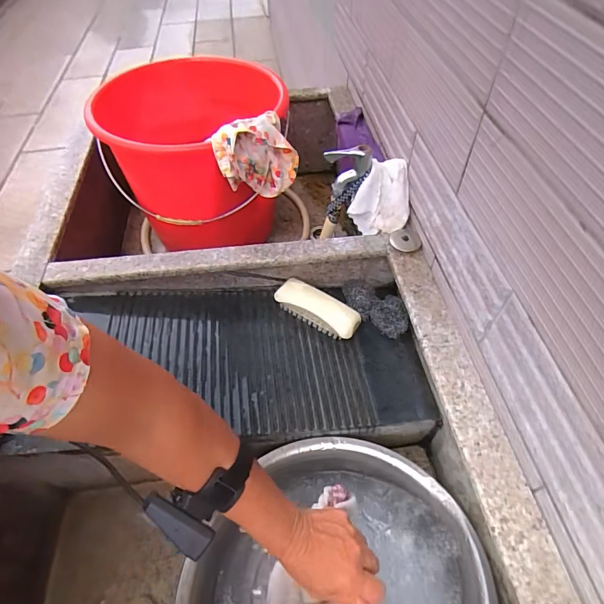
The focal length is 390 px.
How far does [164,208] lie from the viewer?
0.703 m

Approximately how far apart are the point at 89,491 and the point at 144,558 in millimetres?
131

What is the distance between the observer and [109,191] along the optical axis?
83.4cm

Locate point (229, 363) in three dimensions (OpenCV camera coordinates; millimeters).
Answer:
(-103, 87, 557)

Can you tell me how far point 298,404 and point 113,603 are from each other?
13.34 inches

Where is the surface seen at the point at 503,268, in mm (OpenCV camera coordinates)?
(201, -33, 393)

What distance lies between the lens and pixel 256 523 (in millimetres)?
377

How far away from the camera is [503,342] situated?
405mm

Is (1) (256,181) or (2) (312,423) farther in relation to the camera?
(1) (256,181)

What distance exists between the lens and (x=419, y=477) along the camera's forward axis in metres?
0.491

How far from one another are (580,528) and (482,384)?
0.522 feet

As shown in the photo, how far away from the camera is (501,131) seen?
1.223 ft

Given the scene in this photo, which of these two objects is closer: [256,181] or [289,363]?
[289,363]

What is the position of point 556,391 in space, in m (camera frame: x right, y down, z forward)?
(0.213, 0.075, 0.329)

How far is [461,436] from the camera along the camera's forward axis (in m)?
0.418

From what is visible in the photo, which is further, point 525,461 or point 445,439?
point 445,439

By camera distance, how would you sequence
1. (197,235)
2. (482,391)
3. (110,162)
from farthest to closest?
1. (197,235)
2. (110,162)
3. (482,391)

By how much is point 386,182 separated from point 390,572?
1.705 ft

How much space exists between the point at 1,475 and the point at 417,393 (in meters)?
0.527

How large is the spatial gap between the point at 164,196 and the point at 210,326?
0.260m

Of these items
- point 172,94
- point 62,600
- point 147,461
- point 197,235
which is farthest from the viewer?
point 172,94

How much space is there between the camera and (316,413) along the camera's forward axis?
0.526 meters

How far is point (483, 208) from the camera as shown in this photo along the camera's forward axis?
42.1cm
